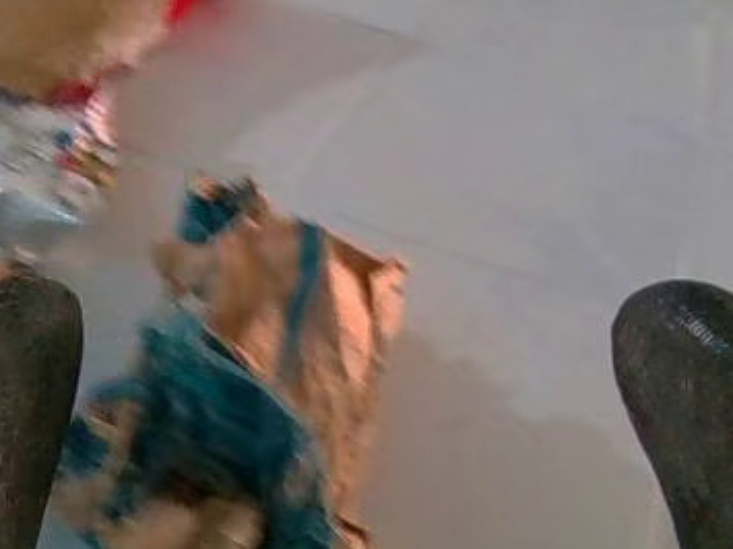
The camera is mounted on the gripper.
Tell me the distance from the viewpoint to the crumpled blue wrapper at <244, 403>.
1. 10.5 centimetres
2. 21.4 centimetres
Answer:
1
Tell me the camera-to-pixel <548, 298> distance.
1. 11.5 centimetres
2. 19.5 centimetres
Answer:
2
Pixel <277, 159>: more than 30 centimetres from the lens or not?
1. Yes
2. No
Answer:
2
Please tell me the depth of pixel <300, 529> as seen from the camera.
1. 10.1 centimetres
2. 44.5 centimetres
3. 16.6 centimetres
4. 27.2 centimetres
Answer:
1
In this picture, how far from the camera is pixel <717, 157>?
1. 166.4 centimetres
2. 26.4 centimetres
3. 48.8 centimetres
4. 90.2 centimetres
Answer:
2
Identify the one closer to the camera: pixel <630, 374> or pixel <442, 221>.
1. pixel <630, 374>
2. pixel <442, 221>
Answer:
1
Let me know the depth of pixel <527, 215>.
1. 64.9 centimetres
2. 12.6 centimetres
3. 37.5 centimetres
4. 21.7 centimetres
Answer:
4
